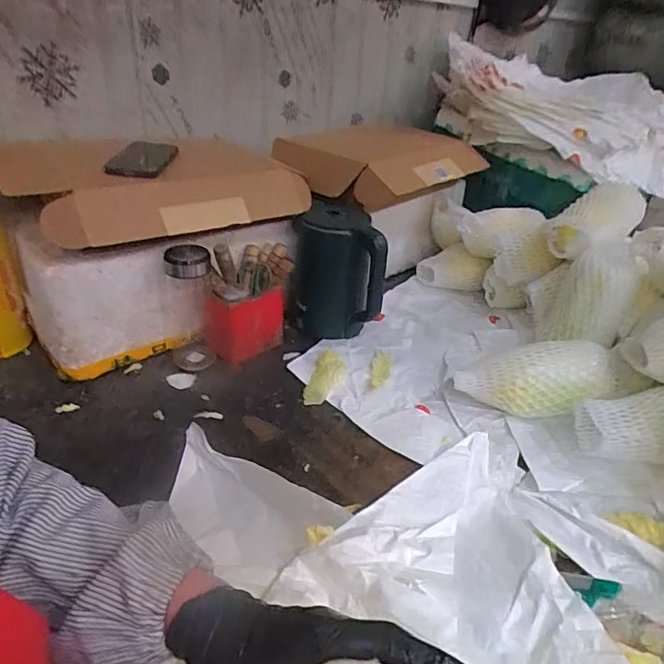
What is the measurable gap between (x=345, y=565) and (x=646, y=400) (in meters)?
0.516

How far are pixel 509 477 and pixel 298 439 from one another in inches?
11.33

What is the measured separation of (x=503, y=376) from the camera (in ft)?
2.561

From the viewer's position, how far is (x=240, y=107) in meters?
1.037

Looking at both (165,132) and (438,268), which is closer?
(165,132)

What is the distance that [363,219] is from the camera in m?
0.861

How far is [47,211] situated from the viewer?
0.676 m

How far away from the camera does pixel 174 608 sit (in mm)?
307

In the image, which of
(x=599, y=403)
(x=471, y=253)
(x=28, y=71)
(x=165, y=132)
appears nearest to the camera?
(x=599, y=403)

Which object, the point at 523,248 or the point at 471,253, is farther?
the point at 471,253

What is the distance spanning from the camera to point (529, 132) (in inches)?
40.56

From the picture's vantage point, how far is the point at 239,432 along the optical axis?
0.723m

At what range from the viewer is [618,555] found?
1.927 ft

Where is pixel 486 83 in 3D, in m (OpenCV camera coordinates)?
(0.343, -0.553, 1.122)

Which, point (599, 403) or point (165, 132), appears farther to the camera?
point (165, 132)

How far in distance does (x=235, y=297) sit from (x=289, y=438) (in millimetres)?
246

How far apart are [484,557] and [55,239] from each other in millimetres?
647

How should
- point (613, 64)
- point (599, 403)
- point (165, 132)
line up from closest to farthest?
point (599, 403) < point (165, 132) < point (613, 64)

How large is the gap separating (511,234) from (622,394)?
39.1 centimetres

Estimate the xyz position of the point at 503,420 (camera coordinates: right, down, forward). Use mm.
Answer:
(260, 134, 765)

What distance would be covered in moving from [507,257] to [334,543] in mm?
744

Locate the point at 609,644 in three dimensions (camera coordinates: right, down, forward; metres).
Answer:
(0.219, 0.246, 0.398)

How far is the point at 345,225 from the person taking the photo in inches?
33.37
